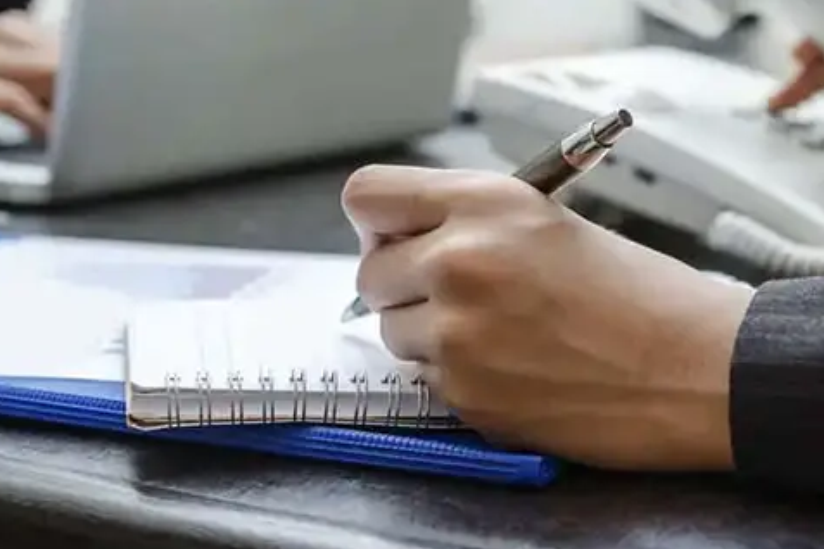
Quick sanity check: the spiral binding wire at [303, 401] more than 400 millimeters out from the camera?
Yep.

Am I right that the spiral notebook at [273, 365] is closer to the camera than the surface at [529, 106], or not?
Yep.

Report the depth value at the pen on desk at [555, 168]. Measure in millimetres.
894 millimeters.

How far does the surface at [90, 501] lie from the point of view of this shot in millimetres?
824 millimeters.

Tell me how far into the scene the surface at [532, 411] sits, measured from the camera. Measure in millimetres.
847 millimeters.

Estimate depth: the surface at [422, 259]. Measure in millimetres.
869 millimeters.

